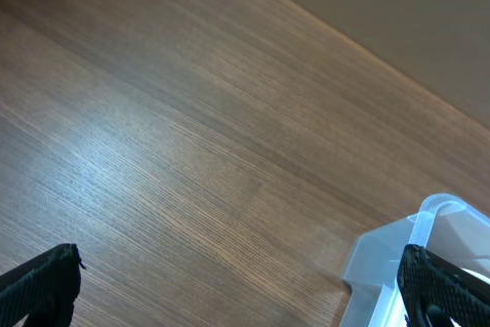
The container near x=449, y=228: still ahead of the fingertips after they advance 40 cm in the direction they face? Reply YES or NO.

NO

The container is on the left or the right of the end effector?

right

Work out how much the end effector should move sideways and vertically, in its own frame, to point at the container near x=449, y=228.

right 19.1 cm, down 13.1 cm

